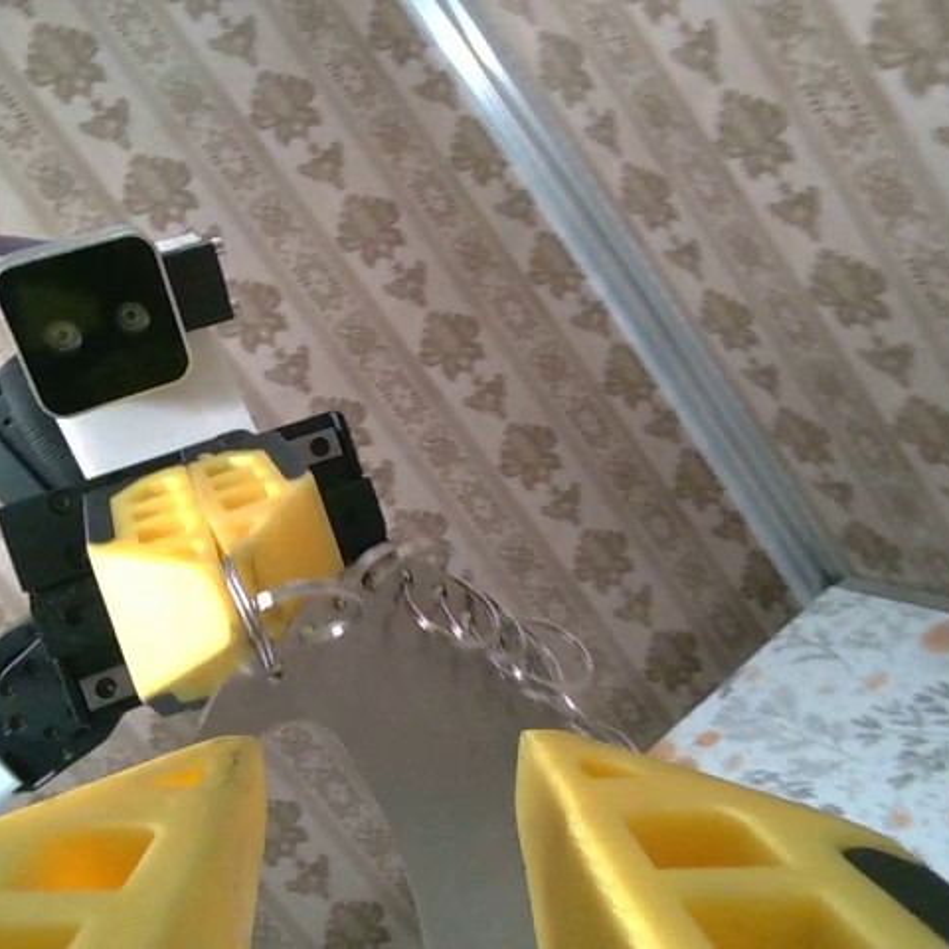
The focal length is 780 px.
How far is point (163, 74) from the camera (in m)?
0.70
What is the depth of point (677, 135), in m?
0.61
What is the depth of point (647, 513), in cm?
80.5
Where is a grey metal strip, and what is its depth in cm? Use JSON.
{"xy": [509, 103], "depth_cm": 73.0}
